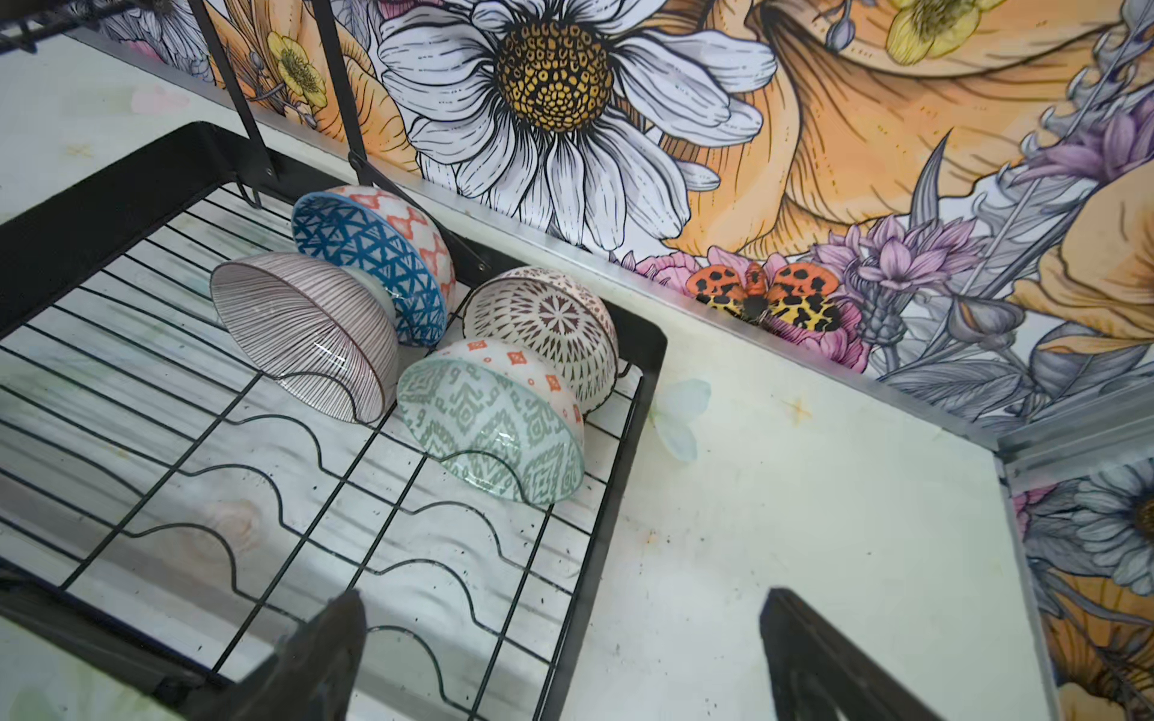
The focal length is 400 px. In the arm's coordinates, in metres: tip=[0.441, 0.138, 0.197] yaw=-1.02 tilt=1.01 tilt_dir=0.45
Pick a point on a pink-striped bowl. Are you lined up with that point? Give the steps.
Pink-striped bowl: pixel (306, 321)
Where the gripper would land if it went straight down: (514, 631)
Error right in the picture ≈ -0.156 m
Error up in the picture ≈ 0.177 m
Picture right, in the arm's axes = (cos(yaw), sin(yaw)) = (cos(-1.02), sin(-1.02)) = (0.523, -0.852)
Picture up, in the arm's axes = (-sin(yaw), cos(yaw)) = (0.852, 0.523)
Move = error right × picture right + error up × picture up = -0.156 × (0.523, -0.852) + 0.177 × (0.852, 0.523) = (0.069, 0.225) m
Target = tip + move = (0.441, 0.138) + (0.069, 0.225) = (0.510, 0.363) m
Length of the move = √(0.069² + 0.225²) = 0.235 m
Lined up (within 0.02 m)? 0.235 ≥ 0.02, so no
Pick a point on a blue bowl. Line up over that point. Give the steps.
Blue bowl: pixel (342, 234)
Where the gripper would land if it went straight down: (514, 631)
Error right in the picture ≈ -0.123 m
Error up in the picture ≈ 0.201 m
Picture right, in the arm's axes = (cos(yaw), sin(yaw)) = (cos(-1.02), sin(-1.02)) = (0.523, -0.852)
Picture up, in the arm's axes = (-sin(yaw), cos(yaw)) = (0.852, 0.523)
Move = error right × picture right + error up × picture up = -0.123 × (0.523, -0.852) + 0.201 × (0.852, 0.523) = (0.107, 0.210) m
Target = tip + move = (0.441, 0.138) + (0.107, 0.210) = (0.548, 0.348) m
Length of the move = √(0.107² + 0.210²) = 0.236 m
Already lined up (within 0.02 m)? 0.236 ≥ 0.02, so no
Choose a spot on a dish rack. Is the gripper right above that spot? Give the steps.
Dish rack: pixel (198, 506)
Where the gripper would land if it went straight down: (514, 631)
Error right in the picture ≈ -0.199 m
Error up in the picture ≈ 0.064 m
Picture right, in the arm's axes = (cos(yaw), sin(yaw)) = (cos(-1.02), sin(-1.02)) = (0.523, -0.852)
Picture up, in the arm's axes = (-sin(yaw), cos(yaw)) = (0.852, 0.523)
Move = error right × picture right + error up × picture up = -0.199 × (0.523, -0.852) + 0.064 × (0.852, 0.523) = (-0.050, 0.203) m
Target = tip + move = (0.441, 0.138) + (-0.050, 0.203) = (0.391, 0.341) m
Length of the move = √((-0.050)² + 0.203²) = 0.209 m
Lined up (within 0.02 m)? 0.209 ≥ 0.02, so no
